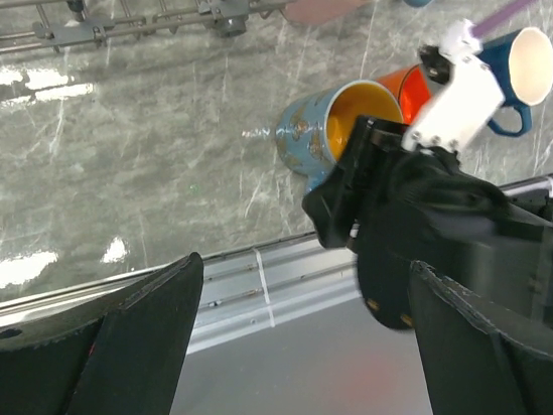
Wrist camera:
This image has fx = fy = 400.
After turning the printed photo 360 degrees, which side of the orange mug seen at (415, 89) is the blue cup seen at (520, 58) on, right or left? right
A person facing the same way as the camera: which side of the blue cup is the orange mug on for them, left or right? left
